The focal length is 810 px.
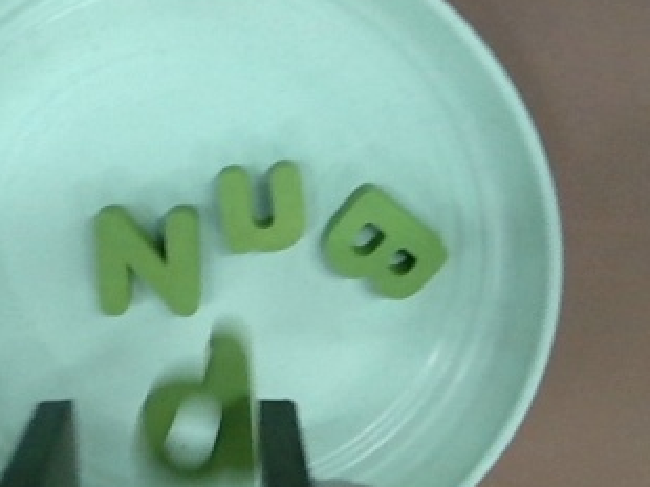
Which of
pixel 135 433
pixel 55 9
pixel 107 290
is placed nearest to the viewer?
pixel 55 9

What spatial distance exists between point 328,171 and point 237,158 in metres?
0.026

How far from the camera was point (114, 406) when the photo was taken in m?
0.253

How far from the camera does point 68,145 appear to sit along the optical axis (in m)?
0.224

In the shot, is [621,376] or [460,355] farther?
[621,376]

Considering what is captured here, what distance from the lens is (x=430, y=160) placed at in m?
0.229

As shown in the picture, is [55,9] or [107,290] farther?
[107,290]

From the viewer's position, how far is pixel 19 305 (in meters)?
0.239

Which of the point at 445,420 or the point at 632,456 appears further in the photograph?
the point at 632,456

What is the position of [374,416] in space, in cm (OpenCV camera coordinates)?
(1.4, 5.1, 25.3)

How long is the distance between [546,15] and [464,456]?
0.406 ft

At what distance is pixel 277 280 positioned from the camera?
24.2cm

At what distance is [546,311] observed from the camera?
22.3 cm

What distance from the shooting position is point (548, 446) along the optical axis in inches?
10.62

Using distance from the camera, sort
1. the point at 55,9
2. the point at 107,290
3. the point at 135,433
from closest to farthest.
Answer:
1. the point at 55,9
2. the point at 107,290
3. the point at 135,433

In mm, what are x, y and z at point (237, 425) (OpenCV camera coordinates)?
(-27, 55, 253)

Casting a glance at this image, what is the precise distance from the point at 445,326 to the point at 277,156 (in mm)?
69

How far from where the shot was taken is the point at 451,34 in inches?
7.86

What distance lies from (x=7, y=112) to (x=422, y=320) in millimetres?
133

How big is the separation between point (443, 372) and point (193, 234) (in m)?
0.082

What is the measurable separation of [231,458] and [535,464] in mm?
95

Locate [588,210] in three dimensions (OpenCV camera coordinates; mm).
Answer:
(75, -10, 245)

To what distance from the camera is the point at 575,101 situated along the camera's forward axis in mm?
234
